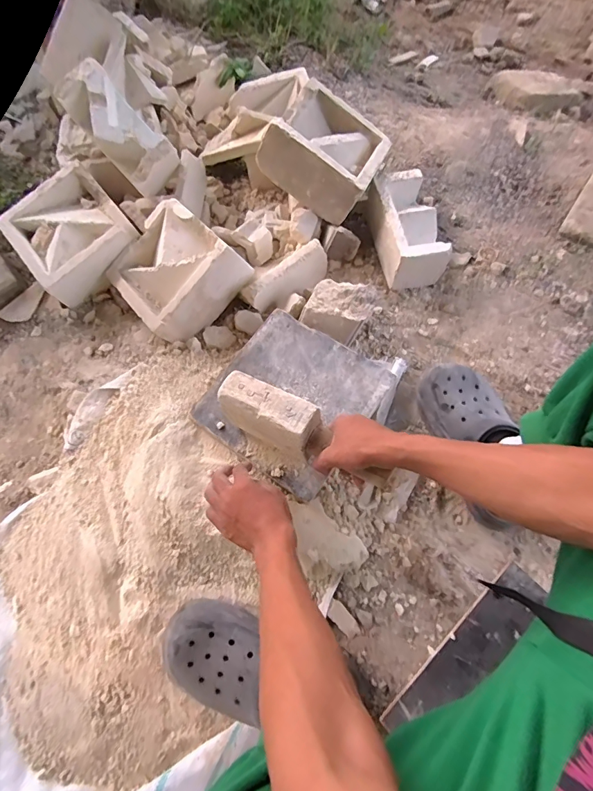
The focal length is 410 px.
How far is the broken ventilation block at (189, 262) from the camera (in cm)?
78.0
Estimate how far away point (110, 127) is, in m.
0.733
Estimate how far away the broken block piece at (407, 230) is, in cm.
80.9
